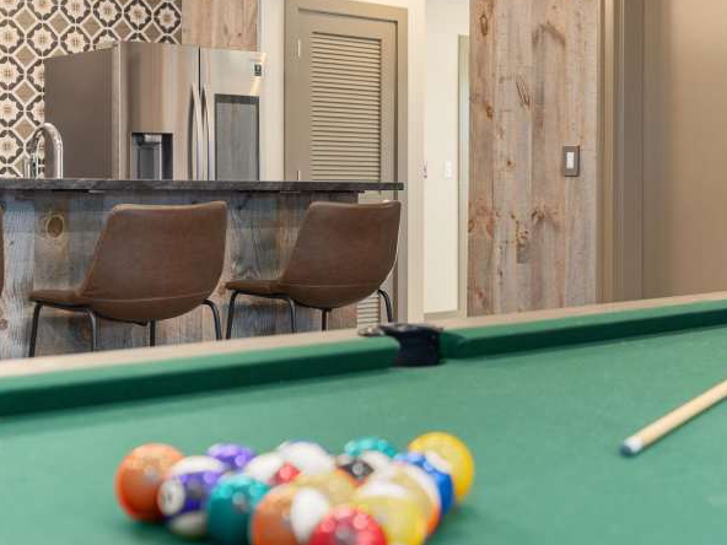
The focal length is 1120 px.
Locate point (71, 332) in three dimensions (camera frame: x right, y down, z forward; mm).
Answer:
(-959, 196, 3708)

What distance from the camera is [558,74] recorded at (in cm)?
463

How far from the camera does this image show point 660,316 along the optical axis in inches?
80.2

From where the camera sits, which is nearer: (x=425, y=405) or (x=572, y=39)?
(x=425, y=405)

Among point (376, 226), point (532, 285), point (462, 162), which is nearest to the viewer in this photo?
point (376, 226)

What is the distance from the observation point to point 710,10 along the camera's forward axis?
4.33 meters

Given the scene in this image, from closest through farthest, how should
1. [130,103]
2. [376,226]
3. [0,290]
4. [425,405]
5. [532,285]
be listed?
[425,405], [0,290], [376,226], [532,285], [130,103]

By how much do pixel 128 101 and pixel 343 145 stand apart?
133 centimetres

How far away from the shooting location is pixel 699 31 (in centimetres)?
438

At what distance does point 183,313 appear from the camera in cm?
367

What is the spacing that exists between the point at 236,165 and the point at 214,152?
16 cm

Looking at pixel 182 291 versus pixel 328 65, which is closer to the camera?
pixel 182 291

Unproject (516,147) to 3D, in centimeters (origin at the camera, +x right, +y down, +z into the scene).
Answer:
(66, -54, 481)

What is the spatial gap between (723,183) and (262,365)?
10.7 feet

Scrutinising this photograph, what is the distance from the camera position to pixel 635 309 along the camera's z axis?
82.0 inches

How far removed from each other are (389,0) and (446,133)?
1.77 meters

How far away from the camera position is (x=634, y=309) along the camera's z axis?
208 cm

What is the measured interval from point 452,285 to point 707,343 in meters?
6.37

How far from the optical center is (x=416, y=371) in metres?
1.63

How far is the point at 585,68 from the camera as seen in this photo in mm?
4520

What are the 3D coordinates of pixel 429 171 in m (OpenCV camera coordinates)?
(0.48, -0.75, 8.21)

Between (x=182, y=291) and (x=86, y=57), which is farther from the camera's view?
(x=86, y=57)

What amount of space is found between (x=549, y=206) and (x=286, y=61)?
2.18 metres
